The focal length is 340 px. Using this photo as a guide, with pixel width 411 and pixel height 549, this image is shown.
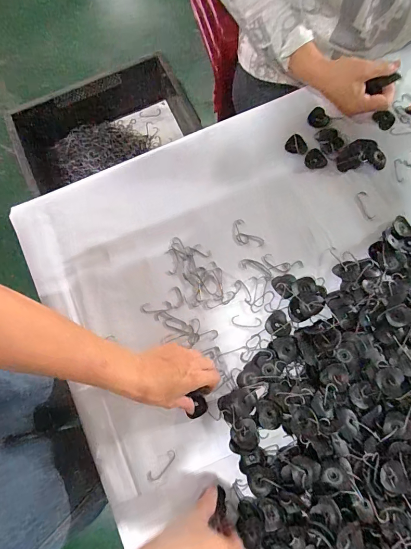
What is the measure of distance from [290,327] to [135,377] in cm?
23.0

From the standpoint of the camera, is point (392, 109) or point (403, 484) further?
point (392, 109)

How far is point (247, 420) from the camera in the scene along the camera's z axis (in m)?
0.455

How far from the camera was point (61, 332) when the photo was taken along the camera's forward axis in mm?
313

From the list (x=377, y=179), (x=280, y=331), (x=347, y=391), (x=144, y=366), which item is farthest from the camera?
(x=377, y=179)

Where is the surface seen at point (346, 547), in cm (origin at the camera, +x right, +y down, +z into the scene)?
(15.9, 30.8, 38.8)

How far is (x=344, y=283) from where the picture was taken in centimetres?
49.8

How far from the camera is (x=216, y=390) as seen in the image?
0.470 m

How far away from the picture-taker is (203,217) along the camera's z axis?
532 millimetres

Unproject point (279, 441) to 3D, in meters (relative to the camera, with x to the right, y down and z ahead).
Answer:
(0.099, 0.223, 0.457)

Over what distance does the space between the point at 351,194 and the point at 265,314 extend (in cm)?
23.9

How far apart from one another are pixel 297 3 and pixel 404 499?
72.3cm

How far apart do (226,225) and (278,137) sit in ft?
0.597

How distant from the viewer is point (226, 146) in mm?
566

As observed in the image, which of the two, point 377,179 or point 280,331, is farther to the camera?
point 377,179

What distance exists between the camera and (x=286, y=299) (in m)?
0.499

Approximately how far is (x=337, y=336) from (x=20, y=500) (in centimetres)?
42.4

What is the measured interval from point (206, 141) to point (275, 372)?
0.377 meters

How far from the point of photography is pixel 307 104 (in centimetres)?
57.8

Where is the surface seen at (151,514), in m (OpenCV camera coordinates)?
(-0.069, 0.308, 0.440)

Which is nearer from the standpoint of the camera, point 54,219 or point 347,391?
point 347,391

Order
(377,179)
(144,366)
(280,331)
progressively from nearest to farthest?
1. (144,366)
2. (280,331)
3. (377,179)

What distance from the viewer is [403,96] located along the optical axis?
1.916ft
